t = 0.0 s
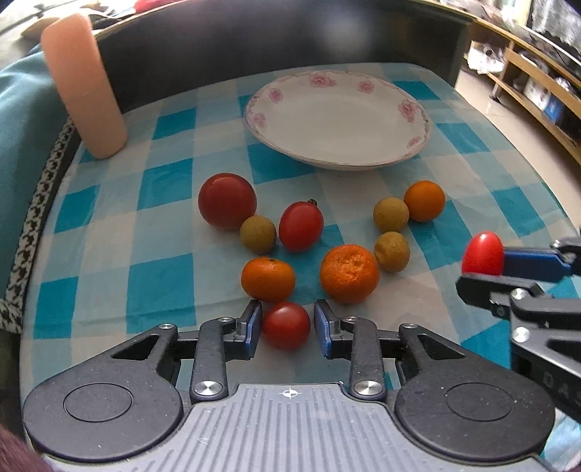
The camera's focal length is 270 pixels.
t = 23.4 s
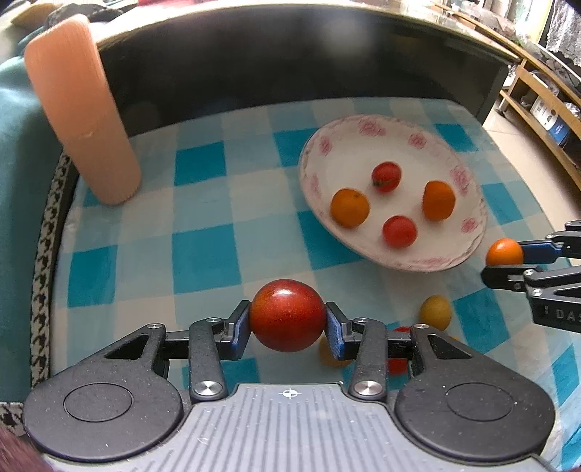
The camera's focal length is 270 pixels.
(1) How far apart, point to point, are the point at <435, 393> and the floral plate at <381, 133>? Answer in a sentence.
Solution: The vector from the point at <435, 393> to the floral plate at <381, 133> has a length of 0.277 m.
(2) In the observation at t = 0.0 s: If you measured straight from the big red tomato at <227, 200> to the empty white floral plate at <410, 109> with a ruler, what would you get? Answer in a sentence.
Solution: Going straight from the big red tomato at <227, 200> to the empty white floral plate at <410, 109> covers 0.218 m.
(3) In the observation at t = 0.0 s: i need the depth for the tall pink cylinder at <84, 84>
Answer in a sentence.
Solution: The tall pink cylinder at <84, 84> sits 0.182 m from the camera.
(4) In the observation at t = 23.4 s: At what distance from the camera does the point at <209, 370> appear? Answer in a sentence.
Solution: From where the picture was taken, the point at <209, 370> is about 0.070 m away.
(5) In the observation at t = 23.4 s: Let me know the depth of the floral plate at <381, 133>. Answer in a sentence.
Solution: The z-distance from the camera to the floral plate at <381, 133> is 0.270 m.
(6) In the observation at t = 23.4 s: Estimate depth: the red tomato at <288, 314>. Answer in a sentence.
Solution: The depth at the red tomato at <288, 314> is 0.123 m.
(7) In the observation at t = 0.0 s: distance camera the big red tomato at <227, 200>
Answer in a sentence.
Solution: From the look of it, the big red tomato at <227, 200> is 0.181 m from the camera.
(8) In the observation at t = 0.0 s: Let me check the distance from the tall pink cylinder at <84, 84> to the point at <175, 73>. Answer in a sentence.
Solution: From the tall pink cylinder at <84, 84> to the point at <175, 73> it is 0.149 m.
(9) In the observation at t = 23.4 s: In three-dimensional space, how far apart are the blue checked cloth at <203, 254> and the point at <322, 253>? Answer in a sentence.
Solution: distance from the blue checked cloth at <203, 254> to the point at <322, 253> is roughly 0.097 m
